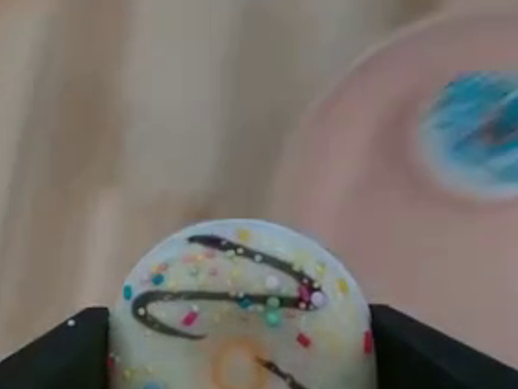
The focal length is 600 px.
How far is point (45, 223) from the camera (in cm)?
22.2
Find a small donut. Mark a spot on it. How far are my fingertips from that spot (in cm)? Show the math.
Where the fingertips would meet: at (241, 337), depth ≈ 11.0 cm
Small donut: at (241, 378), depth ≈ 9.0 cm
Ahead = object depth - fingertip depth = 9.0 - 11.0 = -2.0 cm
Right of the fingertips ≈ -0.2 cm
Down from the fingertips ≈ 0.3 cm
Total distance = √(ahead² + right² + down²) = √((-2.0)² + (-0.2)² + 0.3²) = 2.0 cm
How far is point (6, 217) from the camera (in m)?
0.224
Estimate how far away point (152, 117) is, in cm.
23.4
